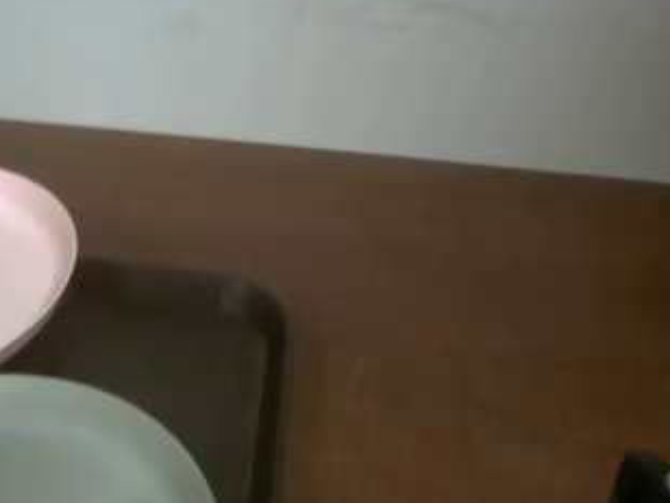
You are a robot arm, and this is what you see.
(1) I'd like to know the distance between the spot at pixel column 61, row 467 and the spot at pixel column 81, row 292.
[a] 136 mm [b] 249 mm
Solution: a
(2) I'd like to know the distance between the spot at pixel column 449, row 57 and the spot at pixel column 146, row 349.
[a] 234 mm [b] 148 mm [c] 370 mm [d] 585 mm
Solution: c
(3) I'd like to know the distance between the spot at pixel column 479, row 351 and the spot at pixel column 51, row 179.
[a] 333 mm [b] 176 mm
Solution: a
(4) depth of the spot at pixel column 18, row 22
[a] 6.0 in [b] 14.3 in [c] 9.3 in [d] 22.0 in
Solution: d
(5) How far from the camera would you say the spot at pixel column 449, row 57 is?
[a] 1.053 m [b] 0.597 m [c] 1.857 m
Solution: b
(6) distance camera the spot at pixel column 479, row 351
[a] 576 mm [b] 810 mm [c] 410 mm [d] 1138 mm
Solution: c
